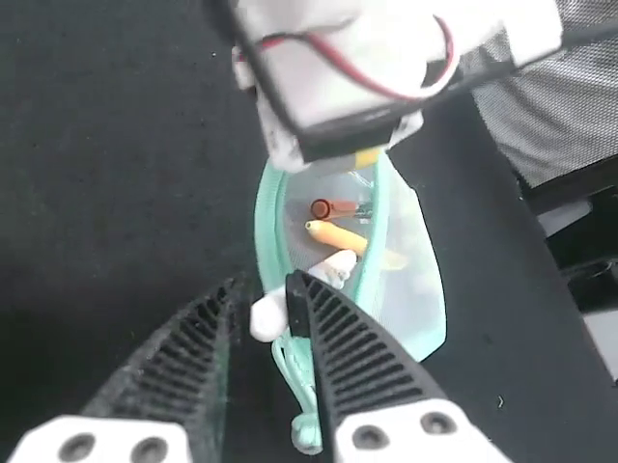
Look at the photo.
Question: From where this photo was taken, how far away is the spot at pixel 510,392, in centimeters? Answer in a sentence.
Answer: In camera coordinates, the spot at pixel 510,392 has a depth of 36.8 cm.

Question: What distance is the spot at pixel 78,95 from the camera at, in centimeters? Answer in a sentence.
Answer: The distance between the lens and the spot at pixel 78,95 is 27.3 cm.

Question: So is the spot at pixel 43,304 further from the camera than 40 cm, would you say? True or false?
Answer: False

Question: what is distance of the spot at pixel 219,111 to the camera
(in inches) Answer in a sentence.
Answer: From the viewpoint of this photo, the spot at pixel 219,111 is 12.7 in away.

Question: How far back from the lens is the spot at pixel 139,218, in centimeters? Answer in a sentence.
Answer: The camera is separated from the spot at pixel 139,218 by 26.3 cm.

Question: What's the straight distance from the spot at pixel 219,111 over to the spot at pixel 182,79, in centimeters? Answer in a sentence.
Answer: distance from the spot at pixel 219,111 to the spot at pixel 182,79 is roughly 3.4 cm

